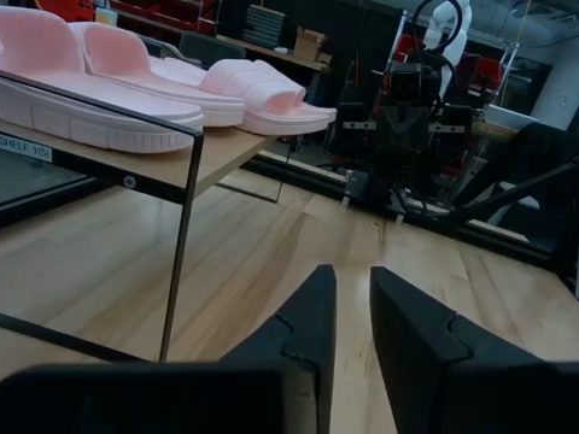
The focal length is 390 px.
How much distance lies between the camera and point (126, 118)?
9.96 inches

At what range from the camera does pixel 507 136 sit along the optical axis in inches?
90.88

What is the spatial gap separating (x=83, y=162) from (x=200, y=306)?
0.577 ft

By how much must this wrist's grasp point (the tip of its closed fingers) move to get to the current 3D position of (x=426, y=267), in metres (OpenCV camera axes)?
(0.185, 0.054, 0.456)

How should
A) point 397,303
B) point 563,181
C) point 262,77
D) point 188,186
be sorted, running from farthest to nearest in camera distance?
1. point 563,181
2. point 262,77
3. point 188,186
4. point 397,303

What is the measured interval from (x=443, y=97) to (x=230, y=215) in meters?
0.362

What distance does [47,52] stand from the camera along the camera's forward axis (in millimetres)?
324

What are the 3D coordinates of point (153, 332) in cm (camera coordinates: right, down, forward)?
(-11.2, 9.6, 33.1)

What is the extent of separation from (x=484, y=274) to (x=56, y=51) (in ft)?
1.988

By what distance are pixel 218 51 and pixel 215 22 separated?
1.804 metres

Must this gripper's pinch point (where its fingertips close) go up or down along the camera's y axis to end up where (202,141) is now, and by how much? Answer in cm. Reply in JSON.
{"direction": "up", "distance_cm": 6.9}

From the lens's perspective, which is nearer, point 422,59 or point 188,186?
point 188,186

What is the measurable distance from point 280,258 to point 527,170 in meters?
2.186

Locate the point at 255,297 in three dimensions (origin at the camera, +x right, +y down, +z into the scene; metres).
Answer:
(-0.035, 0.083, 0.406)

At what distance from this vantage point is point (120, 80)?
351 millimetres

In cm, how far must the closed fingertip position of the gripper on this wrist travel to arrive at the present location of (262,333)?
4.6

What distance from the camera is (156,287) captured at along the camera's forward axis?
0.385m

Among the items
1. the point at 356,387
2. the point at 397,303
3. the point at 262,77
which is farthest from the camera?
the point at 262,77

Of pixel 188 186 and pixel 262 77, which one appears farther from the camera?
pixel 262 77

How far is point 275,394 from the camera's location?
3.6 cm

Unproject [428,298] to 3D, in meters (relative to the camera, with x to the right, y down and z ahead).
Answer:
(0.030, 0.017, 0.082)

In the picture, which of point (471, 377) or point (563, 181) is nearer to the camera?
point (471, 377)

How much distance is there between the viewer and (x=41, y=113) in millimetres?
260

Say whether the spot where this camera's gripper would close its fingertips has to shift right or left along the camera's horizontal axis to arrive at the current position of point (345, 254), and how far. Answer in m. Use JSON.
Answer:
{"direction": "right", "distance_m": 0.060}

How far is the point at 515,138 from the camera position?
225.4cm

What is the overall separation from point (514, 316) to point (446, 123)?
0.279 m

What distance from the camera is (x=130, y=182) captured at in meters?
0.256
